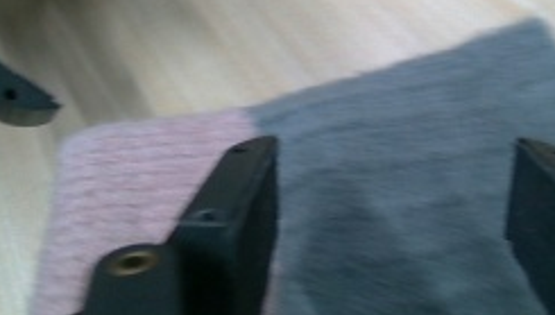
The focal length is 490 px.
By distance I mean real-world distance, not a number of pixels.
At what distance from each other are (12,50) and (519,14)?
8.19 inches

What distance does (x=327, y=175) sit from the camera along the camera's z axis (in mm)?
149

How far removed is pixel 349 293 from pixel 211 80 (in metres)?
0.10

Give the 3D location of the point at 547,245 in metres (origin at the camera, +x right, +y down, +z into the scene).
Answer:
(0.046, 0.015, 0.079)

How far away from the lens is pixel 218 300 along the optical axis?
0.07 metres

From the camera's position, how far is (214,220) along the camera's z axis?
7.2 centimetres

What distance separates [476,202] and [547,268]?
4.1 cm

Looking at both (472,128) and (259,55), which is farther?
(259,55)

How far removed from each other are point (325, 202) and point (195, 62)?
3.47 inches

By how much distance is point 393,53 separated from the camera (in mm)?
174

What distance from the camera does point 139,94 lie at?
0.20 metres

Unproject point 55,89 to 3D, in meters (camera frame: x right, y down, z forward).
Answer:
(-0.087, -0.027, 0.208)

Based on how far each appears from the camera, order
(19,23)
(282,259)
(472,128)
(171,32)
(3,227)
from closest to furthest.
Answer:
1. (282,259)
2. (472,128)
3. (3,227)
4. (171,32)
5. (19,23)

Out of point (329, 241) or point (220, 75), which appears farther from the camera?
point (220, 75)

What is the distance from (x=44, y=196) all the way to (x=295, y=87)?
0.314 feet

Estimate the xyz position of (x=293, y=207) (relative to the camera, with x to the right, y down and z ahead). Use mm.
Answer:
(5, 14, 138)

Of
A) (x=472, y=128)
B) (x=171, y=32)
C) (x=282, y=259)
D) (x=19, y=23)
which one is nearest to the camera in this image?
(x=282, y=259)

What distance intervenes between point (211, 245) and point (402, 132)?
9.8cm

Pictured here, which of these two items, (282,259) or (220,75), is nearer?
(282,259)

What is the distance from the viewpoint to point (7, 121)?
5.90 inches

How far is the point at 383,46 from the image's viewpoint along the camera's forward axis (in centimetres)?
17.7

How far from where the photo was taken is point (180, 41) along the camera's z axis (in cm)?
20.4

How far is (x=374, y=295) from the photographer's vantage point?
0.417ft
